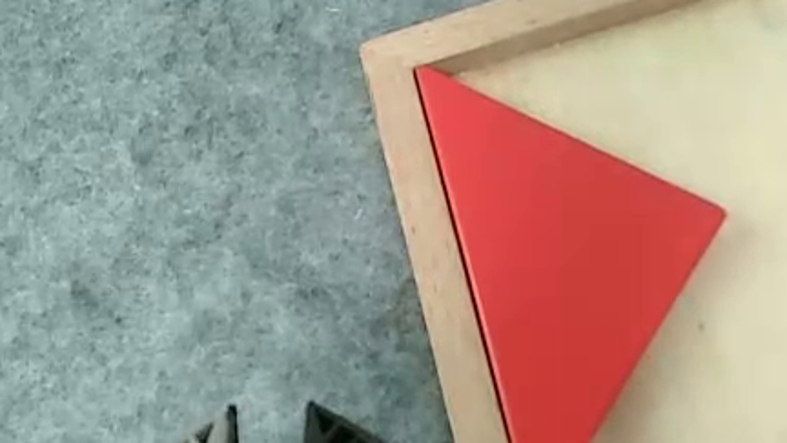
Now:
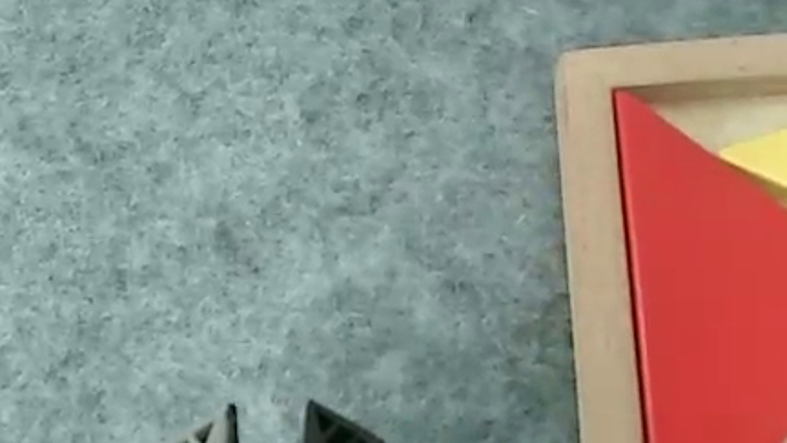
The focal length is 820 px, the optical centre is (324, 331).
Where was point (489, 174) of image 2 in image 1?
[318, 177]
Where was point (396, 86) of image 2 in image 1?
[219, 111]
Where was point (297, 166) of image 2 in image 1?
[140, 210]
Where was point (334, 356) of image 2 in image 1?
[206, 388]
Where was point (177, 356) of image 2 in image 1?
[59, 420]
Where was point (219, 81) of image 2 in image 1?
[53, 144]
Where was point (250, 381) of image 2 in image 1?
[131, 430]
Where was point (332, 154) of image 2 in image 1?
[171, 191]
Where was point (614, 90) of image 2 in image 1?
[415, 69]
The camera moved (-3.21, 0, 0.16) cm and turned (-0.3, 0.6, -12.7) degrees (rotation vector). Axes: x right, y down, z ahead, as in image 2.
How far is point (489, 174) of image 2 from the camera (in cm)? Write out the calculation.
Match in image 1: (318, 177)
Lens distortion: small
With the camera's turn undone = (318, 177) rotated by (0.3, -0.6, 12.7) degrees = (344, 174)
Parallax in x = 344 - 489 = -145 px
Pixels from centre = 344 - 324 = 20 px
Depth = (focal length × move right - pixels from centre × move ahead) / parallax = (820 × (-3.21) - 20 × 0.16) / (-145) = (-2632.2 - 3.2) / (-145) = -2635.4 / (-145) = 18.2 cm
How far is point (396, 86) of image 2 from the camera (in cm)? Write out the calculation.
Match in image 1: (219, 111)
Lens distortion: small
With the camera's turn undone = (219, 111) rotated by (0.3, -0.6, 12.7) degrees = (262, 87)
Parallax in x = 262 - 396 = -134 px
Pixels from centre = 262 - 324 = -62 px
Depth = (focal length × move right - pixels from centre × move ahead) / parallax = (820 × (-3.21) - (-62) × 0.16) / (-134) = (-2632.2 - (-9.92)) / (-134) = -2622.28 / (-134) = 19.6 cm
